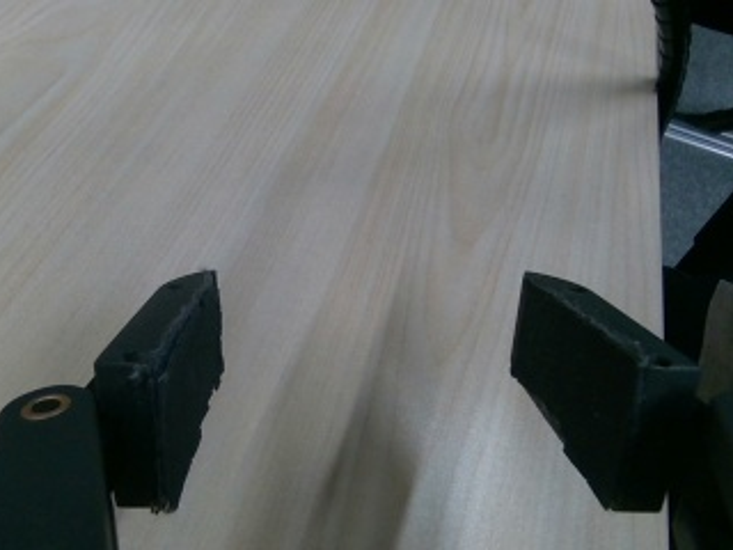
Query: How far does the point at <337, 51> lie from the point of view of this shot? In centimetres, please.
Result: 21.1 cm
Query: What is the Euclidean distance between the point at <402, 193> and the point at <631, 280>? In centimetres, please.
Result: 8.4 cm
Query: Range to the point at <640, 40>? In centimetres, please.
Result: 25.5 cm
Query: What distance is the point at <287, 372> from the camera at? In centimetres, please.
Result: 13.7 cm
